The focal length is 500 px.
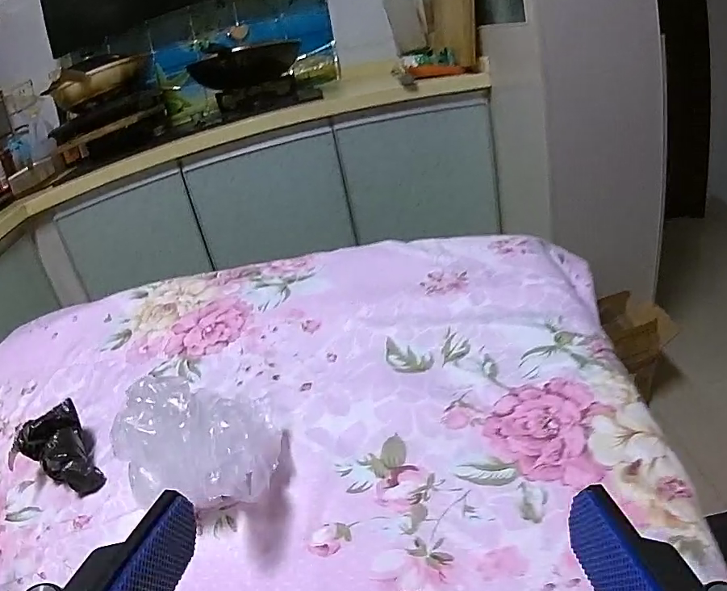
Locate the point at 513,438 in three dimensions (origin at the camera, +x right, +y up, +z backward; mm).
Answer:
(82, -76, -254)

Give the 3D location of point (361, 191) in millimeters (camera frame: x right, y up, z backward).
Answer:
(-7, 249, -1177)

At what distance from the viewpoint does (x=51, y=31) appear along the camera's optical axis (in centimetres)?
118.1

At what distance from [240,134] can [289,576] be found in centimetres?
103.1

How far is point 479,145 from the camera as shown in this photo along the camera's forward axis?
1.16m

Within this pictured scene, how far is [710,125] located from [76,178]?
2.48 metres

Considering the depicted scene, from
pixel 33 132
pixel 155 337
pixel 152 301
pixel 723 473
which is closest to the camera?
pixel 155 337

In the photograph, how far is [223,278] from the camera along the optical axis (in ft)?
1.64

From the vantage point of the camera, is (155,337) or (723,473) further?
(723,473)

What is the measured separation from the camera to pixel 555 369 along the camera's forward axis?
0.30 meters

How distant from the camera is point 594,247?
1029 mm

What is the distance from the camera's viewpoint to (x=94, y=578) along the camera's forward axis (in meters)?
0.07

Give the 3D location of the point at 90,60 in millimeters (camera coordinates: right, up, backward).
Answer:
(-757, 680, -1128)

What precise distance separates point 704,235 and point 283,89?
180.9 cm

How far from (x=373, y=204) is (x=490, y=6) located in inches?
22.11

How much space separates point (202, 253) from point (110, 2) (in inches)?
35.65

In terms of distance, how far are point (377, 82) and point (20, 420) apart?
3.847 feet

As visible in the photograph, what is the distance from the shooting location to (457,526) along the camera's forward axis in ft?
0.71

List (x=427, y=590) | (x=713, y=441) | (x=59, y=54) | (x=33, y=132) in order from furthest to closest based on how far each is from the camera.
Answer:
(x=33, y=132) > (x=59, y=54) > (x=713, y=441) > (x=427, y=590)

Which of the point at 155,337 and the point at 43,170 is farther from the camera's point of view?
the point at 43,170

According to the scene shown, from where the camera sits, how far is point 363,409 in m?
0.30

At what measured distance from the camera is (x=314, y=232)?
1205 mm

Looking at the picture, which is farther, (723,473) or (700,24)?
(700,24)
